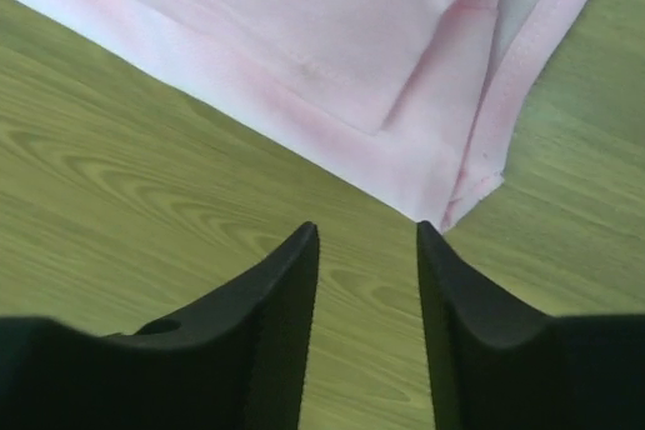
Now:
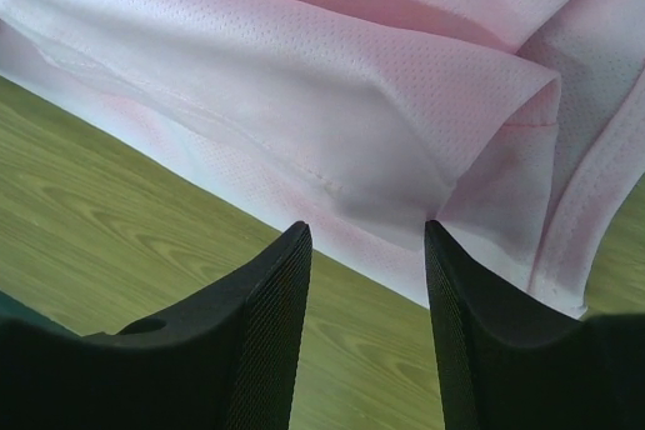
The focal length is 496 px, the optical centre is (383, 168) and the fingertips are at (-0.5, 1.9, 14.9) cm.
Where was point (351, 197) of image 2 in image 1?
[325, 77]
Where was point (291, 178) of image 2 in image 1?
[270, 61]
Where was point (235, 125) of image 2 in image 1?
[224, 8]
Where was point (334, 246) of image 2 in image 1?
[295, 140]
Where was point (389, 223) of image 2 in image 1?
[354, 102]
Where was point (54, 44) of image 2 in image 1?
out of view
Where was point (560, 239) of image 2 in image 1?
[491, 111]
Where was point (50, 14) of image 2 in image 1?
out of view
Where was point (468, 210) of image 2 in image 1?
[424, 87]
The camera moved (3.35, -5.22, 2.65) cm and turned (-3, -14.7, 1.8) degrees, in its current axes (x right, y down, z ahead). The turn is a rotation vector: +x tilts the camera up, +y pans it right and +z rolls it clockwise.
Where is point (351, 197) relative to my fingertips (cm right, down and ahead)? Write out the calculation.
Match in image 1: (325, 77)
Lens distortion: small
Without the rotation = (325, 77) rotated by (3, 14.7, -1.8) degrees = (450, 49)
Parallax in y = 49 − 197 = -148 px
Pixels from centre = 49 − 168 = -119 px
Depth = (focal length × move down − pixels from centre × move ahead) ÷ parallax = (496 × (-5.22) − (-119) × 2.65) ÷ (-148) = (-2589.12 − (-315.35)) ÷ (-148) = -2273.77 ÷ (-148) = 15.4 cm
Right of the camera = (x − centre x) × depth ÷ focal length = (351 − 383) × 15.4 ÷ 496 = -1.0 cm
Down from the camera = (y − centre y) × depth ÷ focal length = (197 − 168) × 15.4 ÷ 496 = 0.9 cm
Offset = (right, down, depth) − fingertips = (-1.0, 0.9, 15.4) − (-0.5, 1.9, 14.9) = (-0.5, -1.0, 0.5) cm
Between the fingers? maybe
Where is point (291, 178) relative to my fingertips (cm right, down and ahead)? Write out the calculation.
Match in image 1: (270, 61)
Lens distortion: small
Without the rotation = (270, 61) rotated by (3, 14.7, -1.8) degrees = (395, 38)
Parallax in y = 38 − 178 = -140 px
Pixels from centre = 38 − 168 = -130 px
Depth = (focal length × move down − pixels from centre × move ahead) ÷ parallax = (496 × (-5.22) − (-130) × 2.65) ÷ (-140) = (-2589.12 − (-344.5)) ÷ (-140) = -2244.62 ÷ (-140) = 16.0 cm
Right of the camera = (x − centre x) × depth ÷ focal length = (291 − 383) × 16.0 ÷ 496 = -3.0 cm
Down from the camera = (y − centre y) × depth ÷ focal length = (178 − 168) × 16.0 ÷ 496 = 0.3 cm
Offset = (right, down, depth) − fingertips = (-3.0, 0.3, 16.0) − (-0.5, 1.9, 14.9) = (-2.5, -1.6, 1.1) cm
Between the fingers? no
